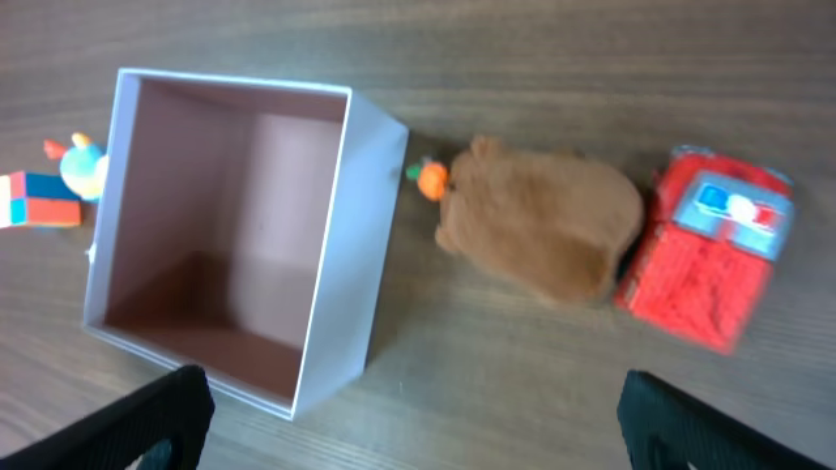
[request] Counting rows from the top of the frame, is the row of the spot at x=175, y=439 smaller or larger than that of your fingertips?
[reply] Larger.
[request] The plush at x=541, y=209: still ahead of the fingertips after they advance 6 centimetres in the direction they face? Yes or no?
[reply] Yes.
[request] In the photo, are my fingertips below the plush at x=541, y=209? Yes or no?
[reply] Yes.
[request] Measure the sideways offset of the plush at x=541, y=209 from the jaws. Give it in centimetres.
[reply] 6.7 centimetres right.
